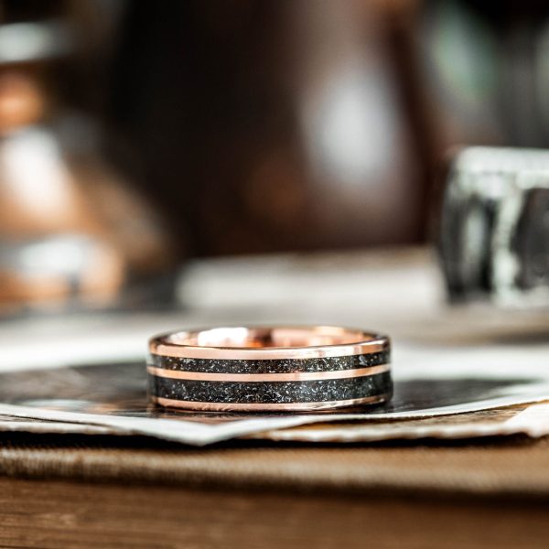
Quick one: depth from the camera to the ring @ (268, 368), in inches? 4.4 in
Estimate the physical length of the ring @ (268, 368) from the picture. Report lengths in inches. 0.9 in
